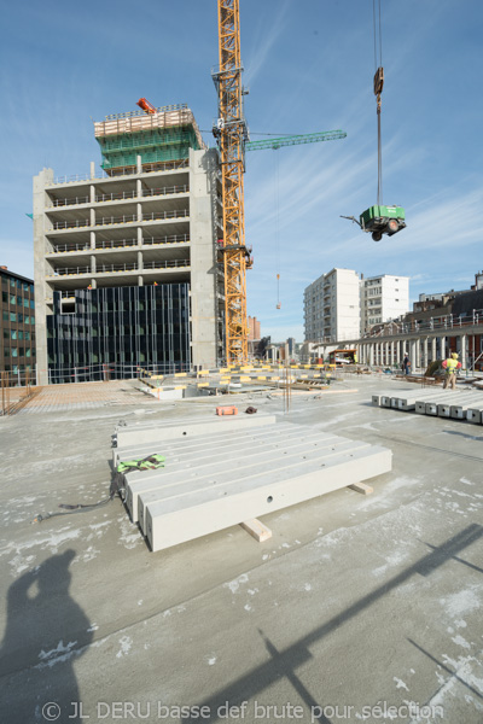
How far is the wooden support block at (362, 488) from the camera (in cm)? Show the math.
Opposite edges: (351, 484), (372, 493)
Physical size ≈ 30.5 cm
Apparent size = √((372 - 351)² + (493 - 484)²) = 23 px
Focal length ≈ 300 px
Depth = focal length × physical size / apparent size = 300 × 30.5 / 23 = 397.8 cm
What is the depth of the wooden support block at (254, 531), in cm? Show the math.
Opposite edges: (247, 520), (268, 539)
Physical size ≈ 29.8 cm
Apparent size = √((268 - 247)² + (539 - 520)²) = 28 px
Depth = focal length × physical size / apparent size = 300 × 29.8 / 28 = 319.3 cm
